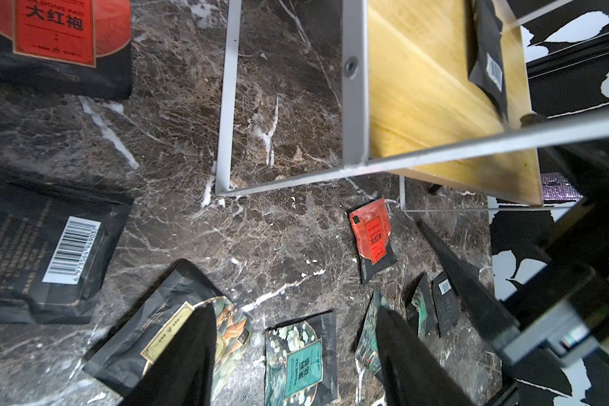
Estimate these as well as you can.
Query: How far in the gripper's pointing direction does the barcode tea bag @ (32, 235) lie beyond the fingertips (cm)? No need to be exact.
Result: 5 cm.
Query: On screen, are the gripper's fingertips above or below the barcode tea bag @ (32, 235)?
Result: Below.
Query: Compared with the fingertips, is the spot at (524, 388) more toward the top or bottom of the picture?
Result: Bottom.
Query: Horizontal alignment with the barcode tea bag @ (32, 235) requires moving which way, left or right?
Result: Left.
